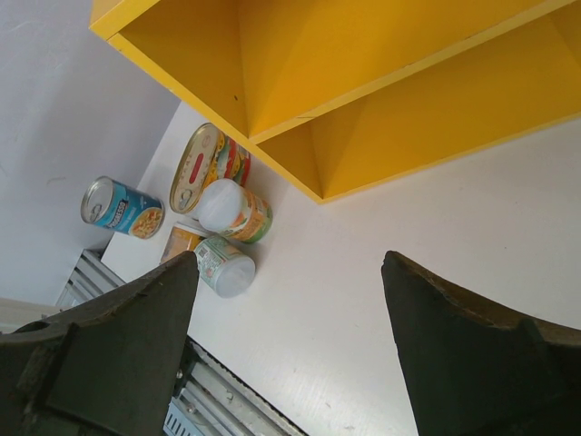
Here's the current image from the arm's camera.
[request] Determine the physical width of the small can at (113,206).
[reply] 0.08 metres
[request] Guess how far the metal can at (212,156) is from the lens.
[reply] 0.53 metres
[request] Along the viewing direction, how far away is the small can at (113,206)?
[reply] 0.59 metres
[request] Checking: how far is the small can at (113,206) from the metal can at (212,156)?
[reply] 0.20 metres
